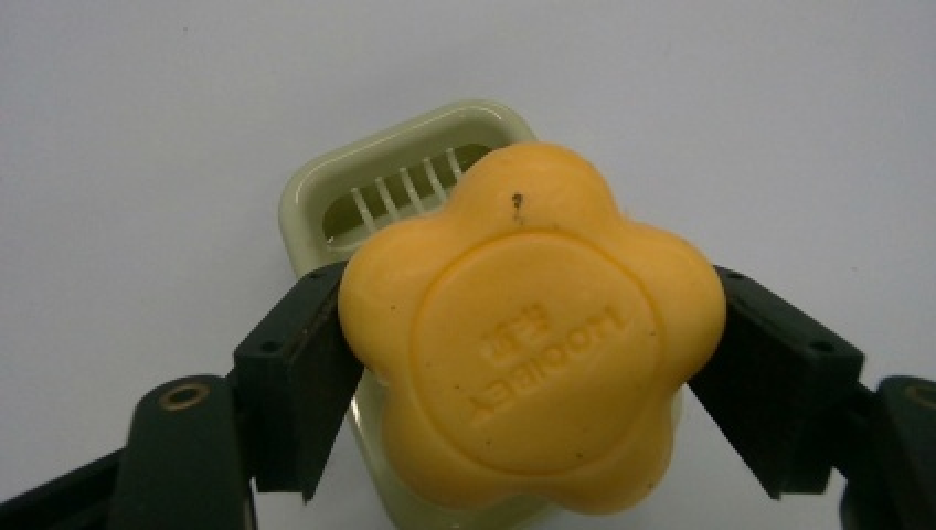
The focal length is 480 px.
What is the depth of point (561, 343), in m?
0.067
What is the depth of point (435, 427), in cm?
6.9
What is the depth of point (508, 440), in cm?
6.9
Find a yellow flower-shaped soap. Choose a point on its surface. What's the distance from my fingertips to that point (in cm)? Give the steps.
Where the fingertips would meet: at (509, 297), depth ≈ 11.4 cm
Yellow flower-shaped soap: at (530, 308), depth ≈ 6.7 cm
Forward = object depth − fingertip depth = 6.7 − 11.4 = -4.7 cm
Right of the fingertips ≈ -0.1 cm
Down from the fingertips ≈ -0.1 cm
Total distance = √(forward² + right² + down²) = √((-4.7)² + (-0.1)² + (-0.1)²) = 4.7 cm
